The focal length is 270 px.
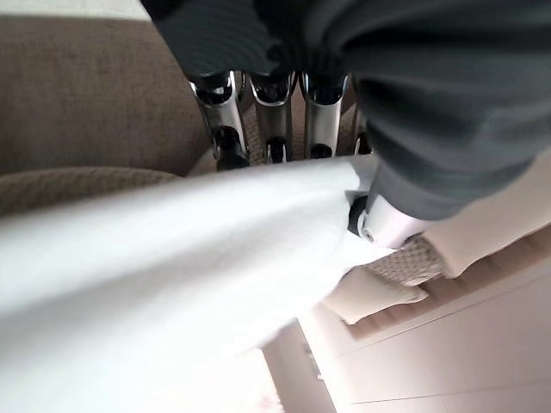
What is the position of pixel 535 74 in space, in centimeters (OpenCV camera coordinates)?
(8.8, -5.2, 9.2)

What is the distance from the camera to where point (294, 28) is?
12.4cm

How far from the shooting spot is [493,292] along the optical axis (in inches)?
41.21

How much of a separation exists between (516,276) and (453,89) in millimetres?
1224

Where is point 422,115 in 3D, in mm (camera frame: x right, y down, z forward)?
(63, -48, 121)

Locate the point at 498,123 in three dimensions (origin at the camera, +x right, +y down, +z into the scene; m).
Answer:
(0.088, -0.040, 0.109)

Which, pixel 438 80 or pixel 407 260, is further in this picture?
pixel 407 260

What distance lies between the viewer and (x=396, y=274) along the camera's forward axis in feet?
3.627

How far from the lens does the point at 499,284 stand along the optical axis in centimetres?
102.6

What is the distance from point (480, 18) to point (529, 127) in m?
0.055

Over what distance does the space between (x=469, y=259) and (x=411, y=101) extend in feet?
3.546

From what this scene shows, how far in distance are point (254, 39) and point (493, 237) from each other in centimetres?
109.5

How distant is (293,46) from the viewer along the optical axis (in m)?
0.134

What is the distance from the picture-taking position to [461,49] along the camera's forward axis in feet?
0.300

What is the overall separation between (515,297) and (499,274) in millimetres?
106

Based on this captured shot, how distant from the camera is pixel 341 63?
0.126 meters

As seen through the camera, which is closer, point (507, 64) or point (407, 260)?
point (507, 64)

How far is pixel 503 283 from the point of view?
1.019 metres

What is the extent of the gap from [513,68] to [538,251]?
1.183 metres

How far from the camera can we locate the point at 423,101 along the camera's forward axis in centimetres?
11.4
